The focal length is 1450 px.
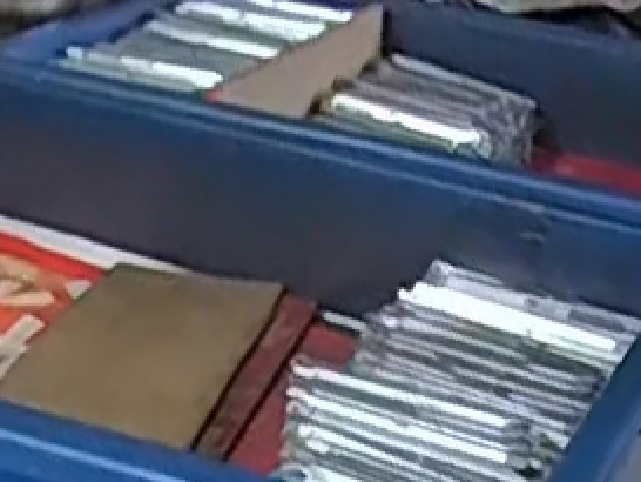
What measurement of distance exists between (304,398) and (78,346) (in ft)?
0.325

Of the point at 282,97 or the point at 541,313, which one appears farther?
the point at 282,97

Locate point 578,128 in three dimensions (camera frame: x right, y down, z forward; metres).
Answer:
(0.166, -0.073, 0.931)

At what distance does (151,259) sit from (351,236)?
3.78 inches

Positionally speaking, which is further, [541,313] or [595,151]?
[595,151]

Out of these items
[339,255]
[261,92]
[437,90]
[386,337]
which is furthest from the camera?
[437,90]

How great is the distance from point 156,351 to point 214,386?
0.131 feet

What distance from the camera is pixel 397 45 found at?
3.044 feet

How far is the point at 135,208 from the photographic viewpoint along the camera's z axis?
668 millimetres

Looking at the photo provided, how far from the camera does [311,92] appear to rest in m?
0.812

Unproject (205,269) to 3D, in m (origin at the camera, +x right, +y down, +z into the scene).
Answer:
(-0.052, 0.013, 0.664)

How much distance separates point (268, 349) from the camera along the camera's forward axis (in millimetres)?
584

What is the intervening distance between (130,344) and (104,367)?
22 mm

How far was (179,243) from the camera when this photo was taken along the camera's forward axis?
2.184 ft

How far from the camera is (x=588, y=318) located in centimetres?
58.2

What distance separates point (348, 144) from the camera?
636 mm

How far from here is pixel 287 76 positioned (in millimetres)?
783

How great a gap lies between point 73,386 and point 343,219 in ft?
0.489

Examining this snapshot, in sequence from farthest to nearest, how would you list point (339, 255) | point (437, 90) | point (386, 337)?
point (437, 90) → point (339, 255) → point (386, 337)

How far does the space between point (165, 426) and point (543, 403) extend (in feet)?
0.436

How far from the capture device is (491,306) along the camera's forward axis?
0.579m

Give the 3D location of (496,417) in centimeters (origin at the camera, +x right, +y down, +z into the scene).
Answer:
(6.1, 6.1, 49.6)
